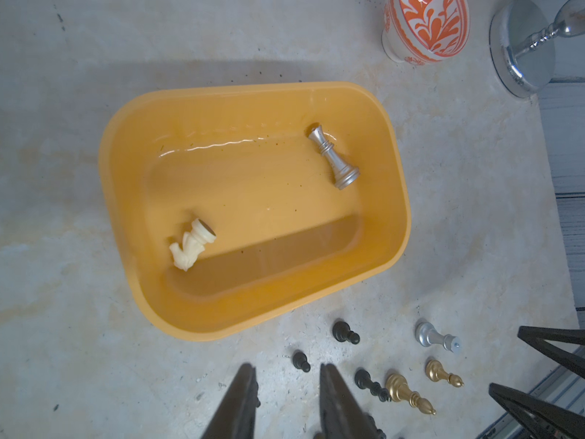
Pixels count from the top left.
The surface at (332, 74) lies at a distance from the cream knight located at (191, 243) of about 24.4 centimeters.
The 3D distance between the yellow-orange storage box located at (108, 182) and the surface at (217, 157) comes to 10.2 centimeters.
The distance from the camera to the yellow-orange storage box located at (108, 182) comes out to 14.8 centimeters.
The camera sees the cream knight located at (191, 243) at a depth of 20.5 centimeters.
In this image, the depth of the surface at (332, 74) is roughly 30.1 centimeters.
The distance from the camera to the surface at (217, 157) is 23.4 centimeters.
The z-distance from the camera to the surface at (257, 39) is 26.5 centimeters.
